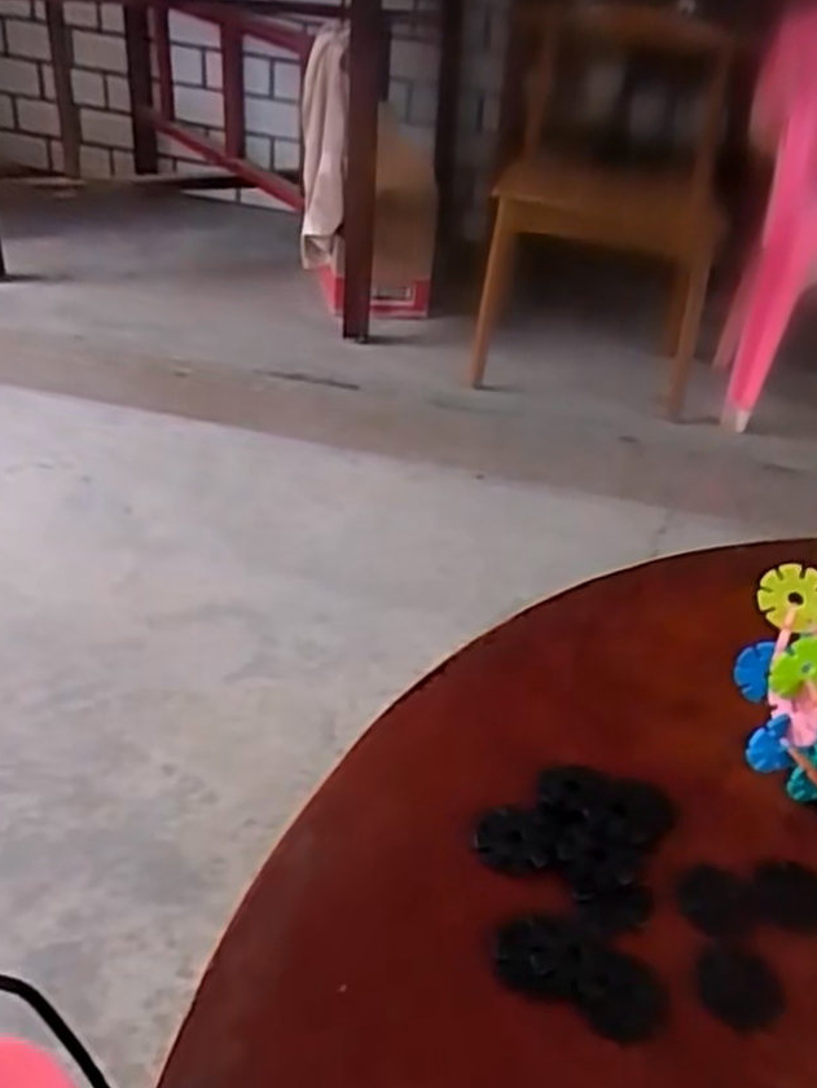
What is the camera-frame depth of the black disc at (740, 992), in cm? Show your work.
Edge pixels: (696, 986), (782, 986)
Actual size parallel to the image plane ≈ 3.2 cm
Size in the image = 782 - 696 = 86 px
Focal length ≈ 950 px
Depth = focal length · actual size / size in the image = 950 · 3.2 / 86 = 35.3 cm
